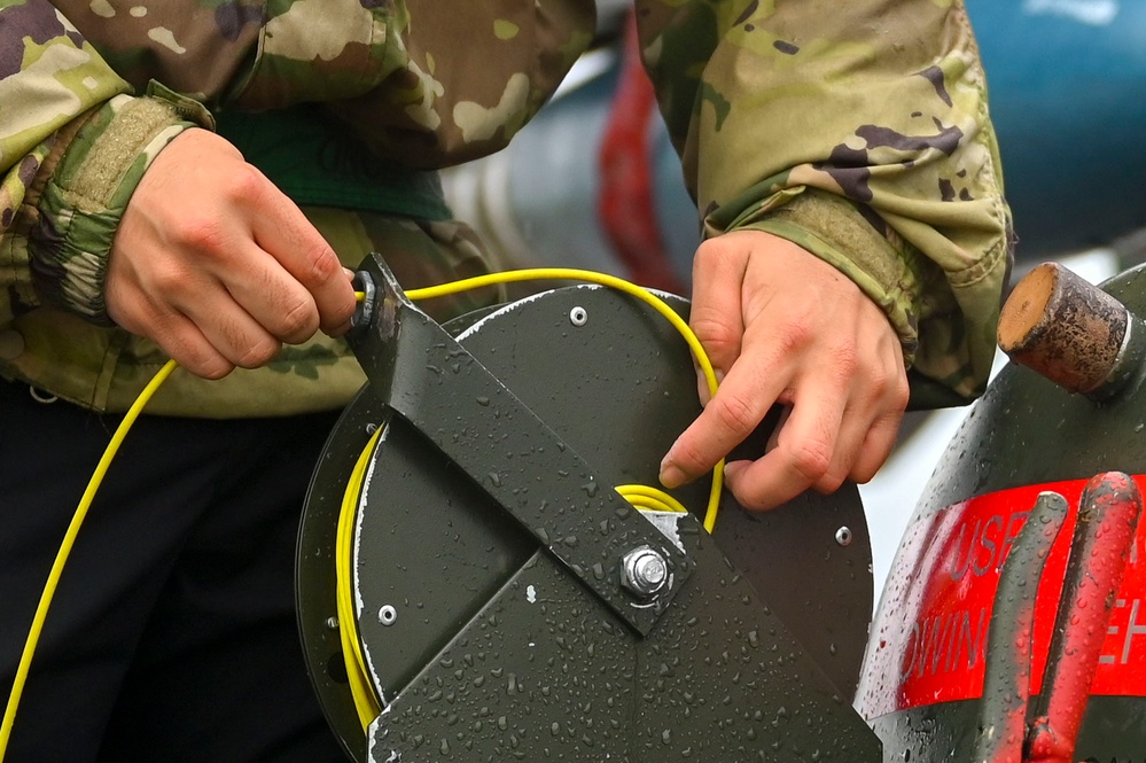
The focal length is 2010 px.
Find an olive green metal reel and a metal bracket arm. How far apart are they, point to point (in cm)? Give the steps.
Olive green metal reel: at (568, 554), depth ≈ 72.4 cm
Metal bracket arm: at (506, 450), depth ≈ 73.0 cm
Offset in the image plane ≈ 4.4 cm
Depth offset = 73.0 - 72.4 = 0.6 cm
Total distance = √(offset in the image plane² + depth offset²) = √(4.4² + 0.6²) = 4.4 cm
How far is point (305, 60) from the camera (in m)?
0.777
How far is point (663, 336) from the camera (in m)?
0.795
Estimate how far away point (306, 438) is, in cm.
88.7
